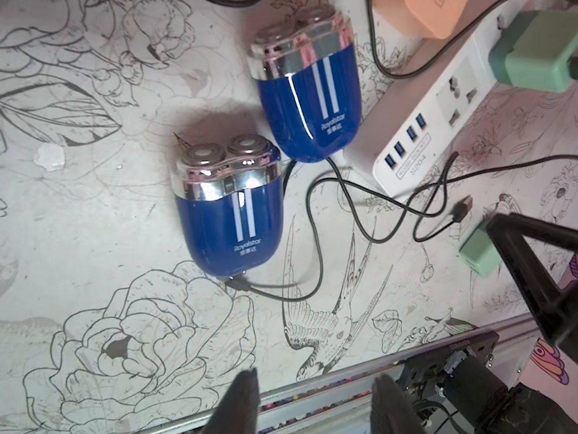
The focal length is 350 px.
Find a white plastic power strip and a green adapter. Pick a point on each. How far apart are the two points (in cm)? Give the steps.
White plastic power strip: pixel (409, 130), depth ≈ 23.3 cm
Green adapter: pixel (545, 38), depth ≈ 21.7 cm
Difference across the image ≈ 9.5 cm
Depth difference = 23.3 − 21.7 = 1.6 cm
Total distance = √(difference across the image² + depth difference²) = √(9.5² + 1.6²) = 9.6 cm
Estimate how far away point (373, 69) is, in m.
0.233
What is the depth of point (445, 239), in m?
0.361
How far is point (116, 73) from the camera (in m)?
0.159
